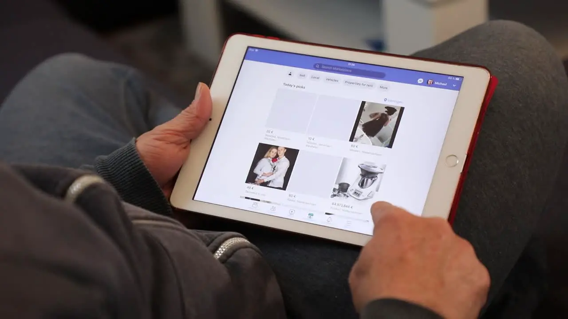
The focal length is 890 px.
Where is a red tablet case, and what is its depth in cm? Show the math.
Position in the image: (478, 126)
Opposite edges: (241, 33), (475, 139)
Span in pixels = √((475 − 241)² + (139 − 33)²) = 257 px
True span ≈ 22.4 cm
Depth = focal length × true span ÷ span in pixels = 890 × 22.4 ÷ 257 = 77.6 cm
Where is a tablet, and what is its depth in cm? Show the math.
Position in the image: (330, 136)
Opposite edges: (191, 152), (480, 118)
Span in pixels = √((480 − 191)² + (152 − 118)²) = 291 px
True span ≈ 26.4 cm
Depth = focal length × true span ÷ span in pixels = 890 × 26.4 ÷ 291 = 80.7 cm
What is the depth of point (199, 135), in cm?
85.6
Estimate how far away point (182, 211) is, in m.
0.841
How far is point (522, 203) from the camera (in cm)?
81.0
